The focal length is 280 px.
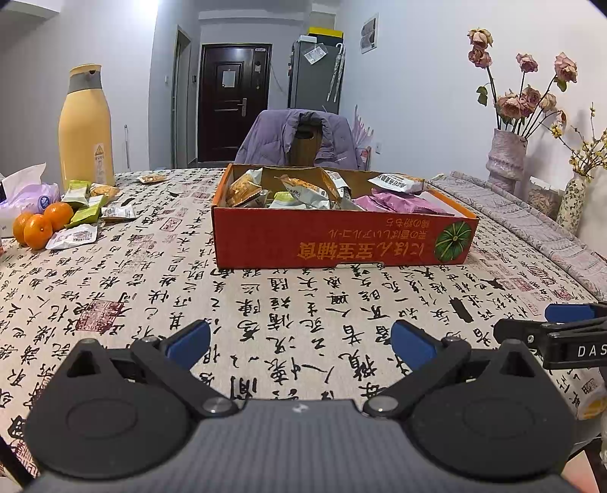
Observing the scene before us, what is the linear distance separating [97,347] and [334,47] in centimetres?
337.6

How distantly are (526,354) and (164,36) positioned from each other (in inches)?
133.00

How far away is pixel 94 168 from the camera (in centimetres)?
47.8

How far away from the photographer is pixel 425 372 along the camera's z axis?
0.072 m

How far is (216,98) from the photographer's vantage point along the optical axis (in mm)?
4007

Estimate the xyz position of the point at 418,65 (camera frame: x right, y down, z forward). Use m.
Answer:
(0.685, -1.099, 1.291)

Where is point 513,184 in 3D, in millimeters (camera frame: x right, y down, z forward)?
(677, -218, 705)

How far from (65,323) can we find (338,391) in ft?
0.783

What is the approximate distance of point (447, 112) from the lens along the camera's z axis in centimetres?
113.3

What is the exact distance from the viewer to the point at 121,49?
5.797ft

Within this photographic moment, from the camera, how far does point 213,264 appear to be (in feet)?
0.990

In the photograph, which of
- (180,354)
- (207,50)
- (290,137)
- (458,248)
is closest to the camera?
(180,354)

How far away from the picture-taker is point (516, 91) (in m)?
0.677

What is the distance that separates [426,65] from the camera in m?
1.216

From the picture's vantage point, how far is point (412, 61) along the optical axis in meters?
1.340

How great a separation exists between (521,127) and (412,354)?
913 millimetres

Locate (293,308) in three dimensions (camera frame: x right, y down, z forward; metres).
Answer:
(-0.007, 0.049, 0.248)

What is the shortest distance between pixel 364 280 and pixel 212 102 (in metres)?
4.737

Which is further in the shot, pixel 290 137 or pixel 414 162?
pixel 414 162

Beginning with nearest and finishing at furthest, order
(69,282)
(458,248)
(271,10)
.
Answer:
1. (69,282)
2. (458,248)
3. (271,10)

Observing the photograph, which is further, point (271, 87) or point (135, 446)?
point (271, 87)

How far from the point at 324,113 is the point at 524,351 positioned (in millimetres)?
1374

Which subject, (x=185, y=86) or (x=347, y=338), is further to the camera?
(x=185, y=86)
